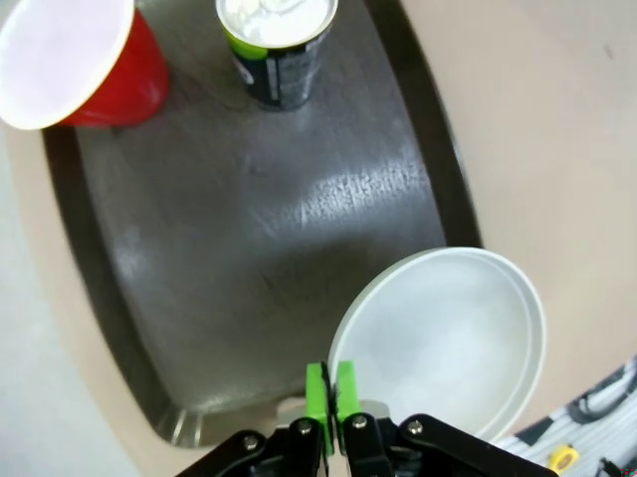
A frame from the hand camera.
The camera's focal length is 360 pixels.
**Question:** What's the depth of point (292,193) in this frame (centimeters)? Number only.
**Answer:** 25.0

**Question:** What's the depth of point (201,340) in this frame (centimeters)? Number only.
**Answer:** 26.0

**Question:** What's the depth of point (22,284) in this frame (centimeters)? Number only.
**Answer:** 24.5

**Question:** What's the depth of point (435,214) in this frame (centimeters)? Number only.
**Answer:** 26.0

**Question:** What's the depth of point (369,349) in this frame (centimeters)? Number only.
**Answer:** 16.3

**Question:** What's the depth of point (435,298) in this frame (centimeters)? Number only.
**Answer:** 16.4

